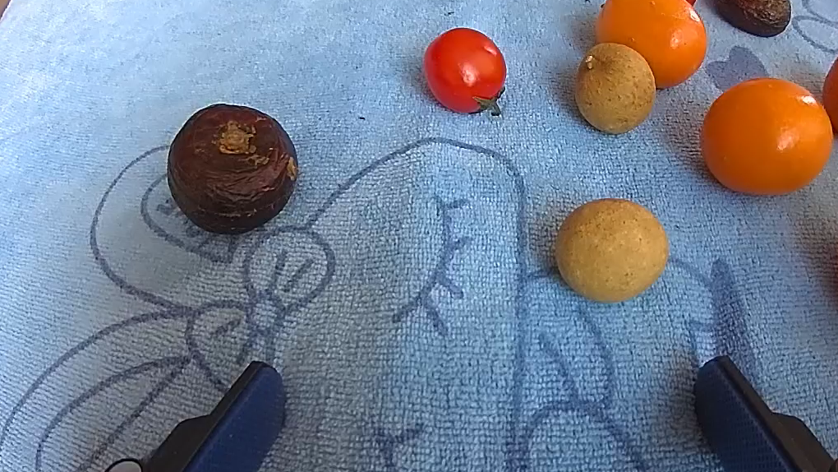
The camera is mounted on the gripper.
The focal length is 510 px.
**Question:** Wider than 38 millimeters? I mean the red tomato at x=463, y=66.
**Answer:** nope

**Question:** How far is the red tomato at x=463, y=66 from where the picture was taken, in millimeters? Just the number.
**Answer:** 149

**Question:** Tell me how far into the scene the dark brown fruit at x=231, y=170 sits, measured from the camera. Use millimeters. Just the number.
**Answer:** 124

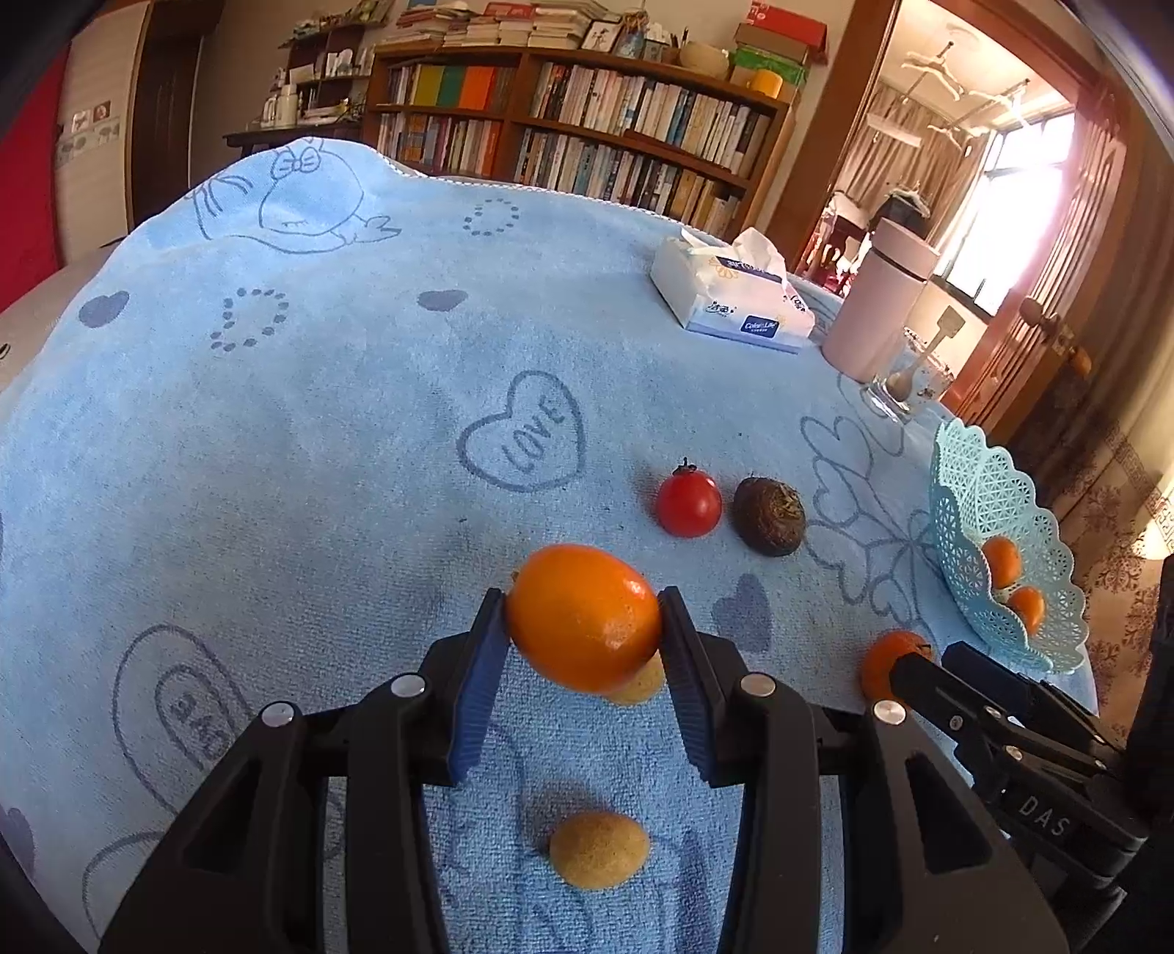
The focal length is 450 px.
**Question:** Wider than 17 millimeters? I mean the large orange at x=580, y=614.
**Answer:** yep

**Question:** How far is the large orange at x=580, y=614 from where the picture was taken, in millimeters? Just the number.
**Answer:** 101

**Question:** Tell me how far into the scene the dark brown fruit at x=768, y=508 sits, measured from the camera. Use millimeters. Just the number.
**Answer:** 194

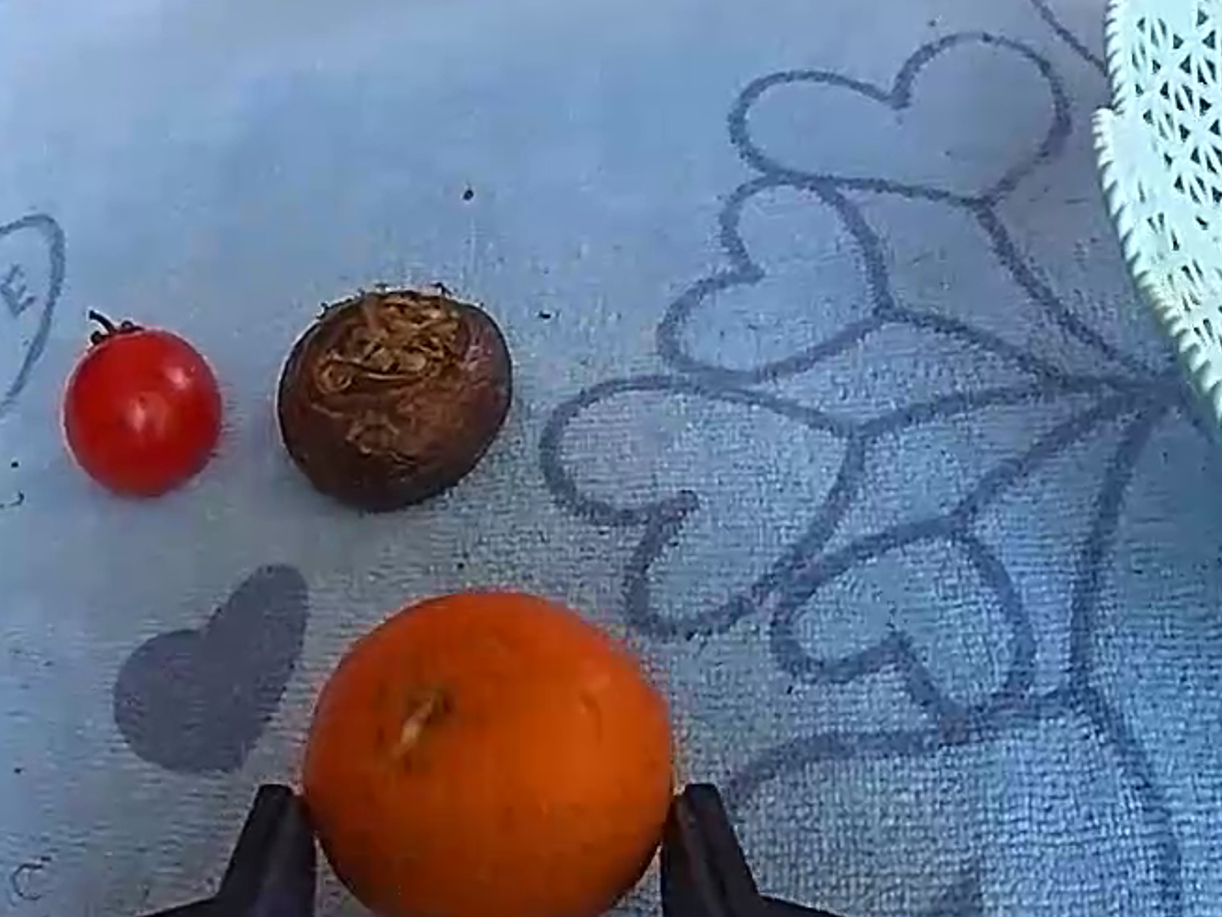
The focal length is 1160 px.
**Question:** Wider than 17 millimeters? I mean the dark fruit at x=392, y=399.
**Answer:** yep

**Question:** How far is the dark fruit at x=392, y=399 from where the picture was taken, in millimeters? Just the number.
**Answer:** 178

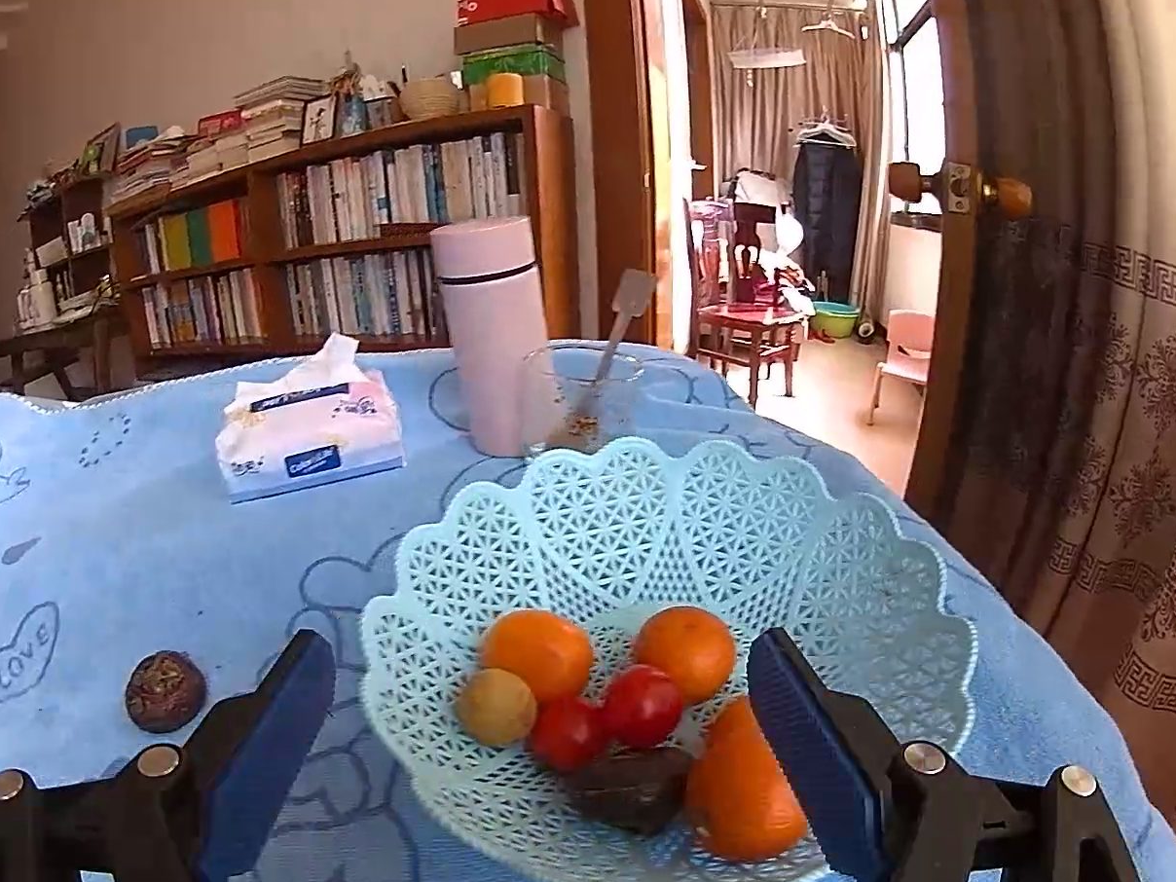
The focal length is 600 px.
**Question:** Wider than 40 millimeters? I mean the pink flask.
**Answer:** yep

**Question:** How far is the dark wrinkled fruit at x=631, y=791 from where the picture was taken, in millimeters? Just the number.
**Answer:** 157

